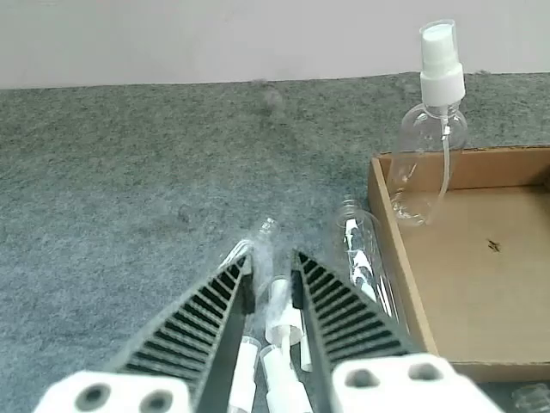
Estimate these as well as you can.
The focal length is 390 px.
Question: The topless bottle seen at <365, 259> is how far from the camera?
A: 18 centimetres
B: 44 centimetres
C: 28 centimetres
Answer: C

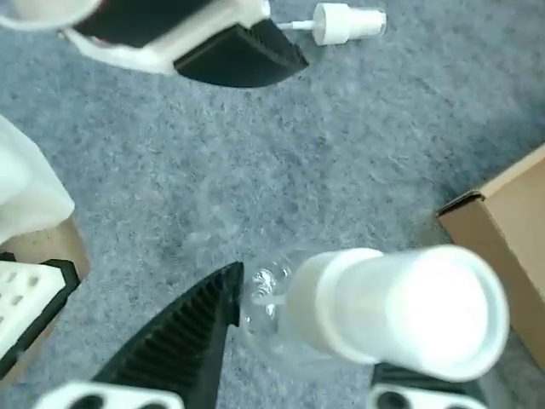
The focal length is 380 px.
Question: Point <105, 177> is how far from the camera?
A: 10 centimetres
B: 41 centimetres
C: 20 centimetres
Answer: C

